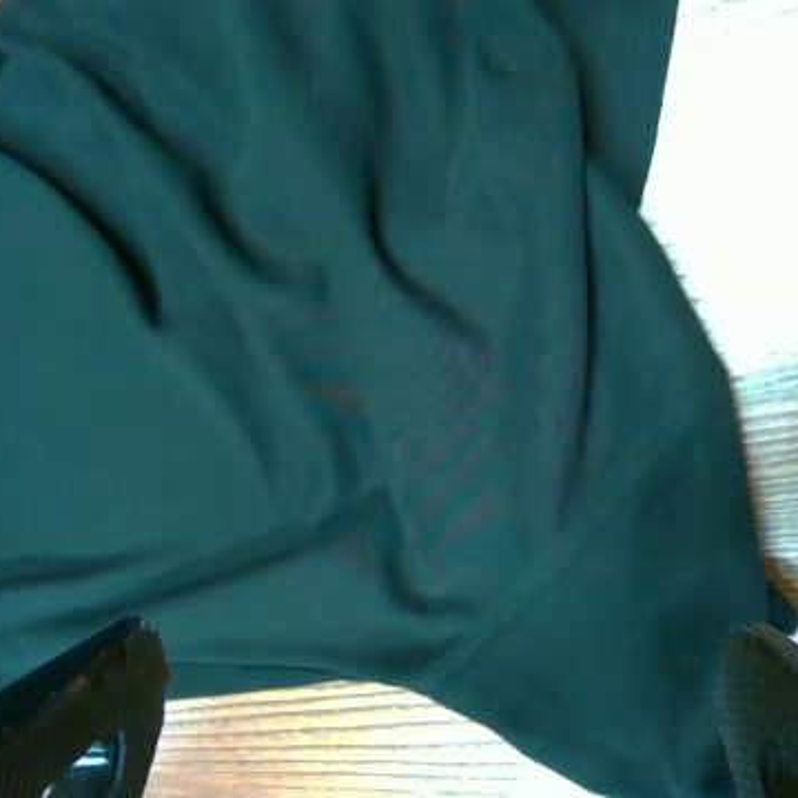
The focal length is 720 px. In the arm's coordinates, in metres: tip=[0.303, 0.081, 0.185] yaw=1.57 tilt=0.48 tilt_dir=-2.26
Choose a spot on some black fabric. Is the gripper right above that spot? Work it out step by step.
Black fabric: pixel (275, 377)
Where the gripper would land: (630, 429)
Gap right in the picture ~ -0.158 m
Gap up in the picture ~ 0.012 m
Picture right, in the arm's axes = (cos(yaw), sin(yaw)) = (cos(1.57), sin(1.57)) = (0.001, 1.000)
Picture up, in the arm's axes = (-sin(yaw), cos(yaw)) = (-1.000, 0.001)
Move = gap right * picture right + gap up * picture up = -0.158 * (0.001, 1.000) + 0.012 * (-1.000, 0.001) = (-0.012, -0.158) m
Target = tip + move = (0.303, 0.081) + (-0.012, -0.158) = (0.291, -0.077) m
Length of the move = sqrt((-0.012)**2 + (-0.158)**2) = 0.158 m
Lined up (within 0.02 m)? 0.158 >= 0.02, so no
